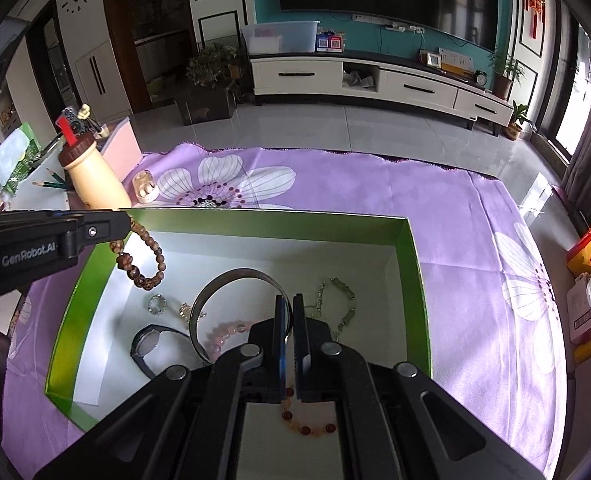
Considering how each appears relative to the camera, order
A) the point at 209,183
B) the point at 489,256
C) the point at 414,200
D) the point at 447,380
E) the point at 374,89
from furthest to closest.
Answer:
the point at 374,89, the point at 209,183, the point at 414,200, the point at 489,256, the point at 447,380

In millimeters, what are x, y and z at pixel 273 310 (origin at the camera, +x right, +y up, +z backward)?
(-20, -63, -211)

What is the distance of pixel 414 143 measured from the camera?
47.97 inches

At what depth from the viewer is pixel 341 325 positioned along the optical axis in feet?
0.65

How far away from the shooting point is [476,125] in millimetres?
1440

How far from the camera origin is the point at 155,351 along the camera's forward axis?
0.18 m

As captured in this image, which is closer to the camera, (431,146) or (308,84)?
(431,146)

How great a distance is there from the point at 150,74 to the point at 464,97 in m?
3.19

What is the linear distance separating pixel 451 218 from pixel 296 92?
1.52 metres

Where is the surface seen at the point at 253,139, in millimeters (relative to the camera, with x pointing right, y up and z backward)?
(-231, 561, -1265)

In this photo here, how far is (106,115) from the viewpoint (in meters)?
1.81

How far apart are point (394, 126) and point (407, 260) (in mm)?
1488

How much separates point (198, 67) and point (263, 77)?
1.673 feet

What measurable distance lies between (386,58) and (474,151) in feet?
2.84

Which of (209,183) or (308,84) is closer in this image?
(209,183)

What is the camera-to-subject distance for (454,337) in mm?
181

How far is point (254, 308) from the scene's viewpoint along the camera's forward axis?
0.21m

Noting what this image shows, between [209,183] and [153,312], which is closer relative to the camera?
[153,312]

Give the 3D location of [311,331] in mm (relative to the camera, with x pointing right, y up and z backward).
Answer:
(6, -36, -92)

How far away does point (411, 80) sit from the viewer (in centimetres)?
122.0

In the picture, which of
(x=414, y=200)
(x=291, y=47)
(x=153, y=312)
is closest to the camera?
(x=153, y=312)

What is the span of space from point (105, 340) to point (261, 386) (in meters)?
0.22

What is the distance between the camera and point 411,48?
48.47 inches
